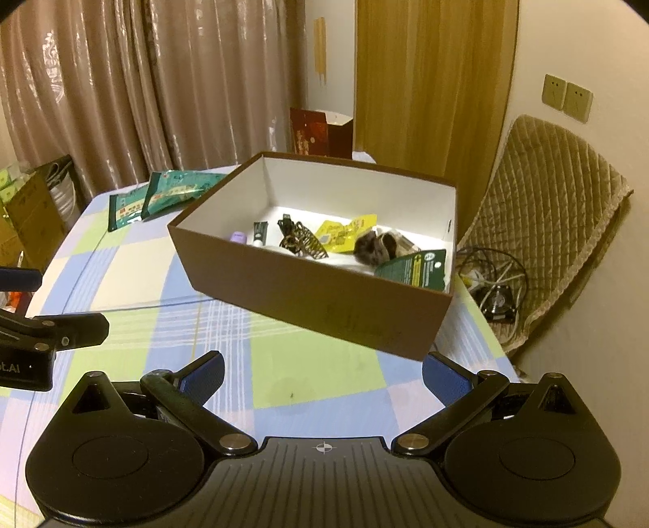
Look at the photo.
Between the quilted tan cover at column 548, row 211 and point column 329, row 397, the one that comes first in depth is point column 329, row 397.
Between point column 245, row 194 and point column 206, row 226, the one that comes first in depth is point column 206, row 226.
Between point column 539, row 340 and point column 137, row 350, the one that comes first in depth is point column 137, row 350.
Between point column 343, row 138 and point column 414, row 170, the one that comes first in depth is point column 343, row 138.
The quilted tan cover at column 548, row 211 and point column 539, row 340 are 386 mm apart.
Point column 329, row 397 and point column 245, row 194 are 339 mm apart.
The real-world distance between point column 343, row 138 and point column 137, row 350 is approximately 498 mm.
